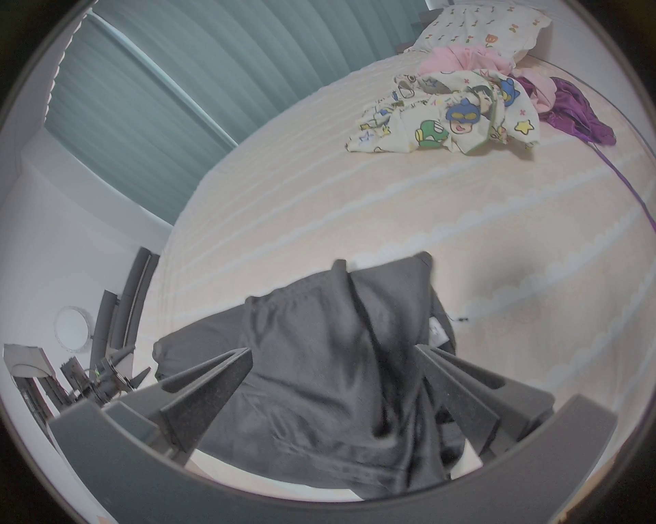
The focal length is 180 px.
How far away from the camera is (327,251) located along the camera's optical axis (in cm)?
20.9

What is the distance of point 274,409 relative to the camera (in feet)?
0.482

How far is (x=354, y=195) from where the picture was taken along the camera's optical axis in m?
0.226

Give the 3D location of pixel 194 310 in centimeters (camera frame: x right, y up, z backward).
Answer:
(-28.2, -10.4, -31.6)

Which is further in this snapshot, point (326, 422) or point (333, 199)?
point (333, 199)

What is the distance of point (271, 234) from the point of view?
28.2 cm

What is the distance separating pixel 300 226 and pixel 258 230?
103 millimetres

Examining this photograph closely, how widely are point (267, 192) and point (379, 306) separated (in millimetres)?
339

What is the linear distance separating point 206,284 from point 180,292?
0.173m

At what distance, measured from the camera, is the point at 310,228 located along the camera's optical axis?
0.242m

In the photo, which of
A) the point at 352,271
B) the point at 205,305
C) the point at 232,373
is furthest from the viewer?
the point at 205,305

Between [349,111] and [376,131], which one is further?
[349,111]

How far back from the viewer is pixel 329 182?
10.50 inches

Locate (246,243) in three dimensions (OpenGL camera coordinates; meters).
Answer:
(-0.151, 0.034, -0.311)

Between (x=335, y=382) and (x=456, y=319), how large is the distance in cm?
11.0

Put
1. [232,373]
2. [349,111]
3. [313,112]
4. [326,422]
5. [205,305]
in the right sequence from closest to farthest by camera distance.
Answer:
[232,373]
[326,422]
[205,305]
[349,111]
[313,112]

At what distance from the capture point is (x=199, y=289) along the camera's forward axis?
0.343 meters

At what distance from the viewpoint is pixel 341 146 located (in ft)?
0.994

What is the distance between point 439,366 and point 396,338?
6.7 cm

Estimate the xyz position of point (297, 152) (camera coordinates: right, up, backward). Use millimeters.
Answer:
(-74, 268, -390)

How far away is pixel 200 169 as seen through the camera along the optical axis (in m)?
1.358

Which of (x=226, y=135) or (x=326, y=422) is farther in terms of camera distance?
(x=226, y=135)

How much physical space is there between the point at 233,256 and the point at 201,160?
5.440 feet
